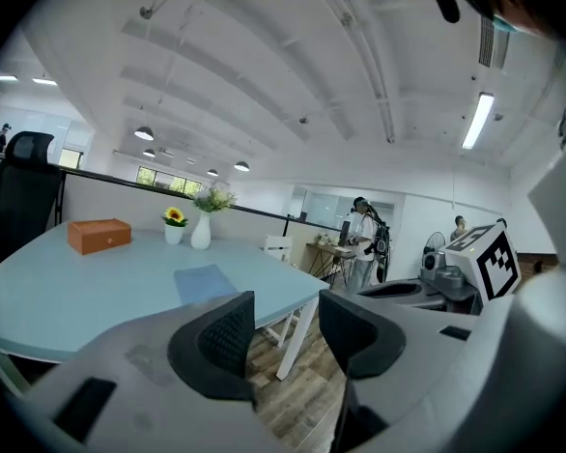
Q1. How far back from the spot at pixel (249,314) is the book at (203,285) along the optical axis, in m? Roughly is fine. Number only.
A1. 0.3

Q2. Range to the spot at pixel (193,287), in m? Roughly is fine. Number only.
A2. 0.4

Q3. Find the distance between the spot at pixel (393,155) and the spot at pixel (339,294). I need it in m. Roughly is fine. Number only.
A3. 4.1

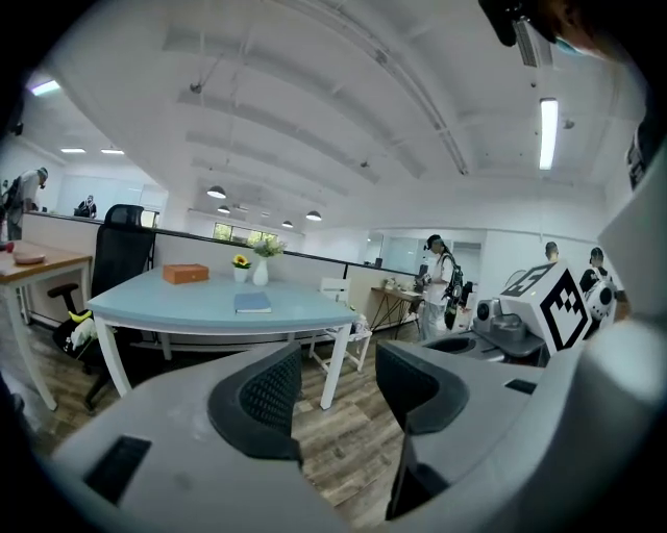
Q4. How far back from the small blue book at (252,302) is the spot at pixel (230,170) along the optical axis, in m? Roughly is fine. Number only.
A4. 3.2

Q5. Range to the spot at pixel (320,132), in m? Roughly is fine. Number only.
A5. 2.9

Q6. Find the distance between the spot at pixel (467,305) and the small blue book at (252,302). I need it in m. Roughly is fine. Number only.
A6. 4.4

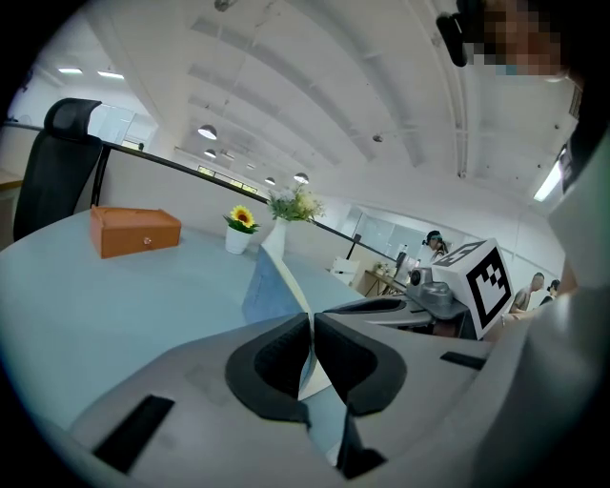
Q7. How far back from the spot at pixel (230,269) is the spot at pixel (409,171) along the optical axis, in m? Roughly is fine. Number only.
A7. 2.7

Q8. Range to the spot at pixel (381,243), in m? Roughly is fine. Number only.
A8. 4.4

Q9. Find the distance between the spot at pixel (307,124) and the spot at pixel (404,186). I need it in m. Roughly is fine. Number only.
A9. 3.1

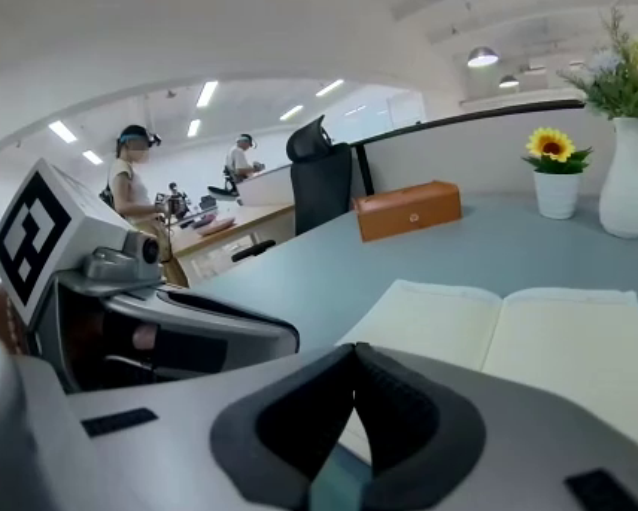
Q10. How far back from the spot at pixel (337,365) is the spot at pixel (512,51) along the optical axis, in m? Roughly is fine. Number only.
A10. 2.5

Q11. Range to the spot at pixel (173,167), in m? Roughly is fine. Number only.
A11. 4.3

Q12. Find the distance between the book at (525,341) and the spot at pixel (354,395). I need it in m. Roughly is fine. Number only.
A12. 0.2

